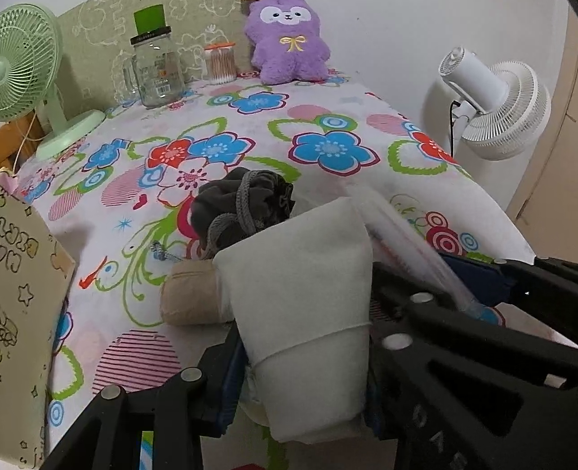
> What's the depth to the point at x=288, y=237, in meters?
0.11 m.
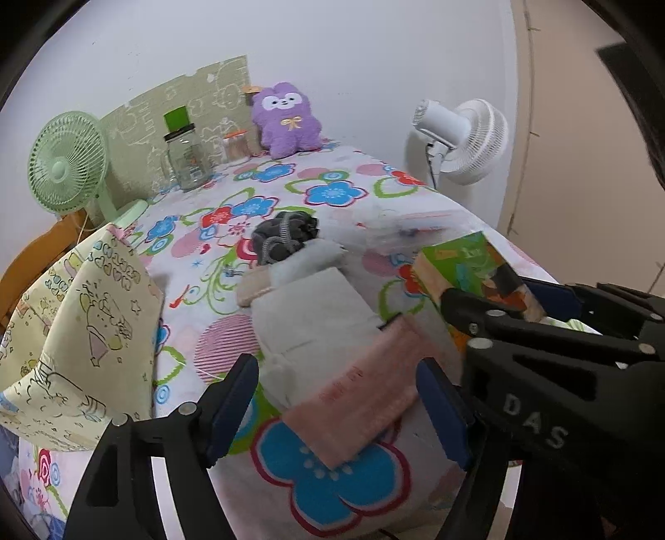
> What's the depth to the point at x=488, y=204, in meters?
1.02 m.
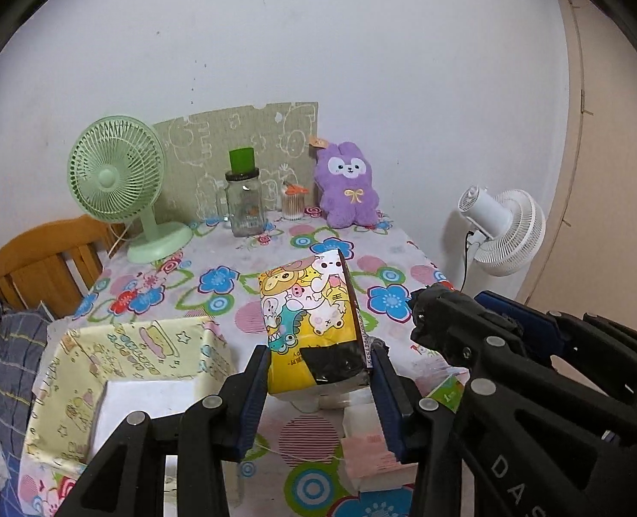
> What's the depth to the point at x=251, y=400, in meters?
0.08 m.
